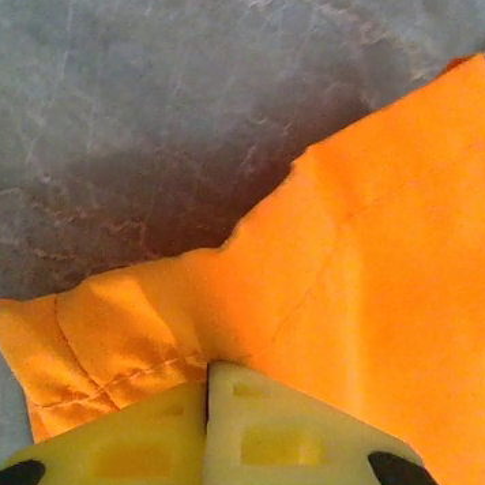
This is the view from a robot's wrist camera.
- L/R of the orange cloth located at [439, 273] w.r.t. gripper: right
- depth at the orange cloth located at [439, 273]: 145 millimetres
